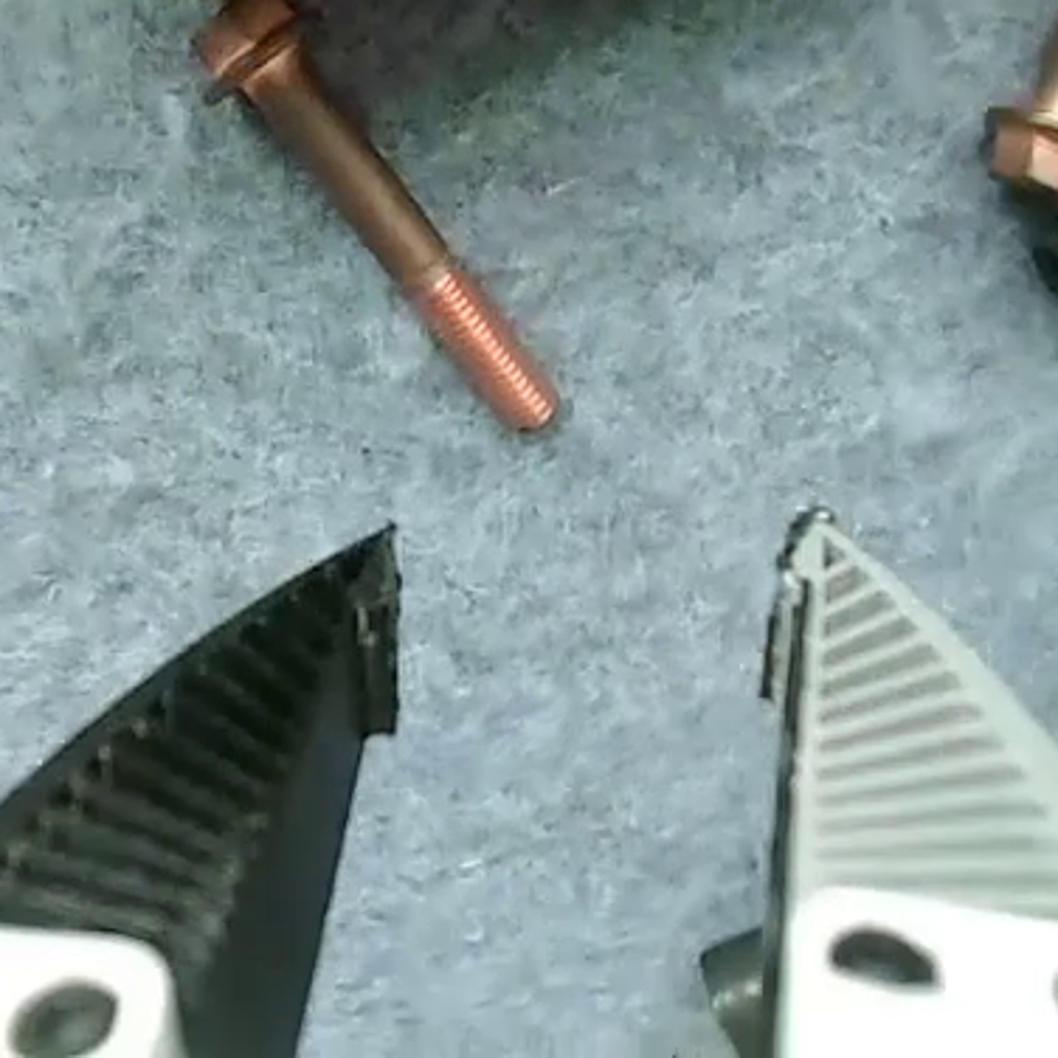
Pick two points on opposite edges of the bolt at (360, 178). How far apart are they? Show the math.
Actual span ≈ 7.5 cm
Opposite edges: (222, 6), (553, 419)
Apparent span = √((553 − 222)² + (419 − 6)²) = 529 px
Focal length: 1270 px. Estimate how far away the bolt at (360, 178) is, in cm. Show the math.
Depth = focal length × actual span ÷ apparent span = 1270 × 7.5 ÷ 529 = 18.0 cm
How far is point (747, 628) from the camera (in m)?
0.202
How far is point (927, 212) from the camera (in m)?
0.186
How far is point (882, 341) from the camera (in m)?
0.190
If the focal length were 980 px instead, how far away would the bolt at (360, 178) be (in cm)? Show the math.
Depth = focal length × actual span ÷ apparent span = 980 × 7.5 ÷ 529 = 13.9 cm
